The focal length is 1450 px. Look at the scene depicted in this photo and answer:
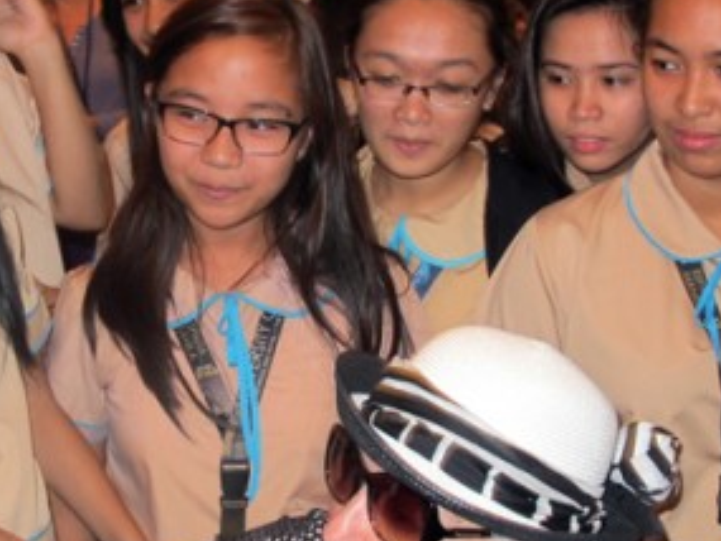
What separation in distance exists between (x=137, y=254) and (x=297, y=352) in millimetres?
364

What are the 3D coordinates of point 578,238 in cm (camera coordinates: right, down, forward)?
(40, -6, 267)

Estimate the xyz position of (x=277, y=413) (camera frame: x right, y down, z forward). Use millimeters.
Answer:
(-151, 258, 2610)

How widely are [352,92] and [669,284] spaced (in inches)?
38.8

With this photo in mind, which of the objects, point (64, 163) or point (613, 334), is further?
point (64, 163)

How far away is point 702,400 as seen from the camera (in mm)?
2532

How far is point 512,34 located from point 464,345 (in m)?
1.66

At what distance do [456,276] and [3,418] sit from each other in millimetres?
1043

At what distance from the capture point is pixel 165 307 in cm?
268

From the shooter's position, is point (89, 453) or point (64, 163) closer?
point (89, 453)

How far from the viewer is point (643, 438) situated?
171 centimetres

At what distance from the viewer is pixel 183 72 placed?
2.74 metres

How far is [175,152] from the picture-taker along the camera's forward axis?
2.70m

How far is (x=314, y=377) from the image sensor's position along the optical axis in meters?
2.64

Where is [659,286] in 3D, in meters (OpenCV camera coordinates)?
(0.53, 0.03, 2.61)

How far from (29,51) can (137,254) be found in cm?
68

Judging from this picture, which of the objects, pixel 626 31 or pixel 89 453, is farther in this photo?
pixel 626 31

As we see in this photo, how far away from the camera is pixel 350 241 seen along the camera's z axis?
9.19ft

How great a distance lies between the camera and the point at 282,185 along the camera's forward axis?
2.76 m

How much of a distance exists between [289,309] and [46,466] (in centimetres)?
53

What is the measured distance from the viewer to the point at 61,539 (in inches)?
106
